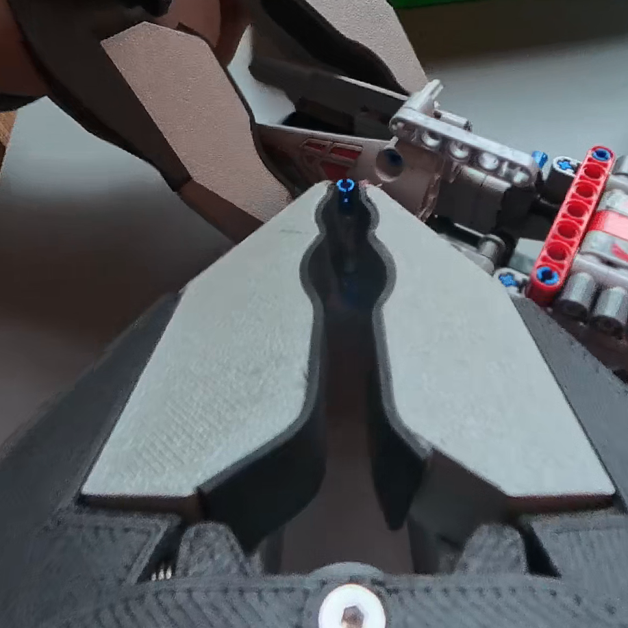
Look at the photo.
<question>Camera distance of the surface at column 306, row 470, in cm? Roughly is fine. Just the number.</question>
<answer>8</answer>
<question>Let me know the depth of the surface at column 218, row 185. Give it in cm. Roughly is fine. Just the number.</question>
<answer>15</answer>
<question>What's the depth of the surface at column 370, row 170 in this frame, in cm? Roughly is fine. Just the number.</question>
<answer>15</answer>
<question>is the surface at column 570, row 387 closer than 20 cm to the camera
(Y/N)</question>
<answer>Y</answer>
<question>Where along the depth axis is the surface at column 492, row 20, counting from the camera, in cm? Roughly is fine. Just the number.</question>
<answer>30</answer>
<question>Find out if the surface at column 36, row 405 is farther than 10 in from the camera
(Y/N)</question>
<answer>N</answer>
